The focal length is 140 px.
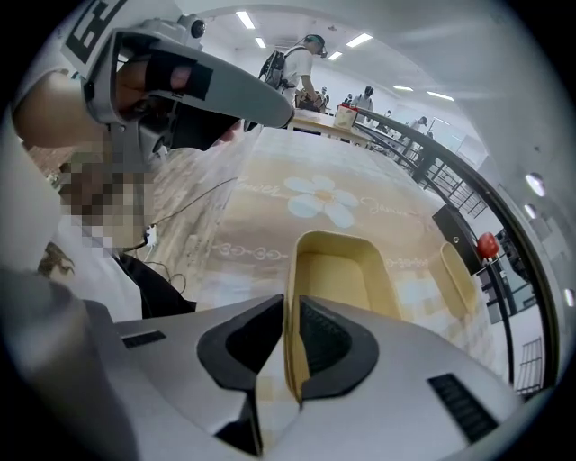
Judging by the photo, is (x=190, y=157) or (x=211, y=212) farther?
(x=190, y=157)

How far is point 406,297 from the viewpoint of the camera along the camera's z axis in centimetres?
17.1

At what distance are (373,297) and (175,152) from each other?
3179mm

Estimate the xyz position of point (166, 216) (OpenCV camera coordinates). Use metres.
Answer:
(-1.197, -0.118, 1.050)

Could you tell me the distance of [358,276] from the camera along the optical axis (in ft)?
0.502

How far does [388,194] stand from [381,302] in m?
0.370

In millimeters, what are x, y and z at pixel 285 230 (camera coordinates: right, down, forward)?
(-7, 2, 218)

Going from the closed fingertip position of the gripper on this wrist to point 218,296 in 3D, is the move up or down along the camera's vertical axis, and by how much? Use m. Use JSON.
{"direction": "down", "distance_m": 0.028}

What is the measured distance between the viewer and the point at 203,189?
1.356 meters

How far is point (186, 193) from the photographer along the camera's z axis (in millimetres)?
1282

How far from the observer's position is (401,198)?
1.234 ft

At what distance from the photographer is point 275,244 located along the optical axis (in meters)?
0.198

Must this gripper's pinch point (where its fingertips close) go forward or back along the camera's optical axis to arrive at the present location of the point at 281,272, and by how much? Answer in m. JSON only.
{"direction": "forward", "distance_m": 0.068}

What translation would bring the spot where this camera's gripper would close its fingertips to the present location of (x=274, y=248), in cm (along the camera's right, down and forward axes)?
(-1.6, -2.5, 8.8)

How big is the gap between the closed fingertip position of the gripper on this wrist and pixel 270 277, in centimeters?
6.4

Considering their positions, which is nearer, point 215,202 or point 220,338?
point 220,338

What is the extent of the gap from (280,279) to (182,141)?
187 mm

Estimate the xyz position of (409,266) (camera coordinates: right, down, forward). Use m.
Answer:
(0.236, 0.074, 0.212)

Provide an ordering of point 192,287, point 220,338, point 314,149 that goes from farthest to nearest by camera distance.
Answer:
point 192,287 > point 314,149 > point 220,338

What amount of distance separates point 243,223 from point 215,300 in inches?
4.68

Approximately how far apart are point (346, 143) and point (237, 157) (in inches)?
73.78

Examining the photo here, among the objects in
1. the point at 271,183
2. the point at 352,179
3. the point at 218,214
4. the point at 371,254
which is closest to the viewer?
the point at 371,254

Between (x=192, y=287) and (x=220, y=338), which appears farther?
(x=192, y=287)

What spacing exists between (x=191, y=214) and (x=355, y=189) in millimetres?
1360

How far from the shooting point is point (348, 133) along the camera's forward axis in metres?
1.009

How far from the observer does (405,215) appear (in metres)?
0.316

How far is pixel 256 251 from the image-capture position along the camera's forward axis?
186mm
